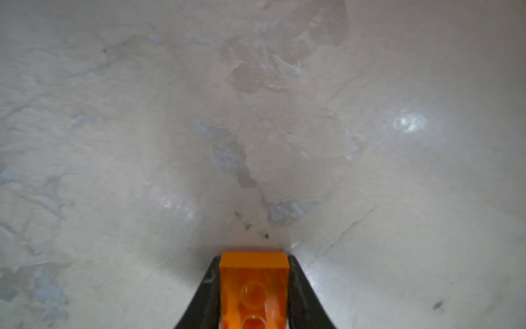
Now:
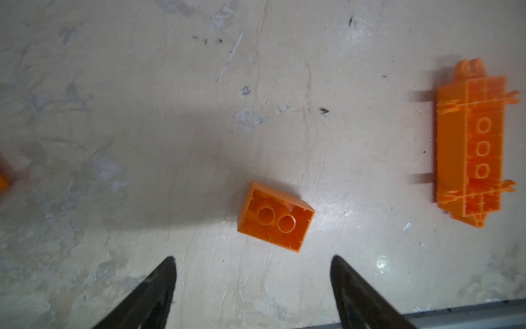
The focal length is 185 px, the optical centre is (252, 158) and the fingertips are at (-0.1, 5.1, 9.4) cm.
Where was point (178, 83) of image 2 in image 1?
[186, 252]
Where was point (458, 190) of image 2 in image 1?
out of view
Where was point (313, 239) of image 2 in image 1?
out of view
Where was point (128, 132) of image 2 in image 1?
[95, 267]
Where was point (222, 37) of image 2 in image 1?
[271, 233]
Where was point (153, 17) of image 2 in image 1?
[198, 162]
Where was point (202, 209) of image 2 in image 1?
out of view
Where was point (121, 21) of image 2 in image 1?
[155, 143]
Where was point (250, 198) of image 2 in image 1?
out of view
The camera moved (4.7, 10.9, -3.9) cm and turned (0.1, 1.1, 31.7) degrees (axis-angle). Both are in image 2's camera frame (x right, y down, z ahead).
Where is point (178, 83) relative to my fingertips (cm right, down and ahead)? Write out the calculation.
Match in image 1: (186, 252)
Lens distortion: small
Corrected for the turn = (186, 252) rotated by (-0.1, -1.1, -31.7) degrees = (242, 275)
Shift in y = 275 - 83 = 192 px
Pixels from centre = 275 - 158 = 117 px
Depth = (focal length * move down - pixels from centre * move ahead) / shift = (185 * 10.9 - 117 * (-3.9)) / 192 = (2016.5 - (-456.3)) / 192 = 2472.8 / 192 = 12.9 cm
Right of the camera ~ -5.2 cm
Down from the camera ~ -4.9 cm
Offset = (right, down, depth) - fingertips = (-5.2, -4.9, 12.9) - (-0.1, 5.1, 9.4) = (-5.1, -10.0, 3.5) cm
Between the fingers? no
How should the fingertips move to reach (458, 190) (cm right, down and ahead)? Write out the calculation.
Match in image 1: out of view, so can't triangulate
Depth ~ 14.1 cm
Right of the camera ~ 15.8 cm
Down from the camera ~ 2.3 cm
Offset = (right, down, depth) - fingertips = (15.8, 2.3, 14.1) - (-0.1, 5.1, 9.4) = (15.9, -2.8, 4.7) cm
Between the fingers? no
